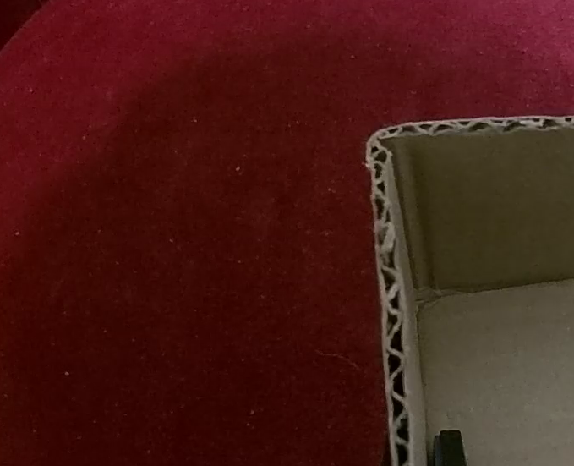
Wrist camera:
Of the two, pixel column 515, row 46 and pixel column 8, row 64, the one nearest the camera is pixel column 515, row 46.
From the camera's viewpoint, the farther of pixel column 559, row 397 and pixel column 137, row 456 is pixel column 137, row 456.
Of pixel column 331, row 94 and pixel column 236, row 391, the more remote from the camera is pixel column 331, row 94.
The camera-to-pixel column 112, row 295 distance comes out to 17.3 centimeters.
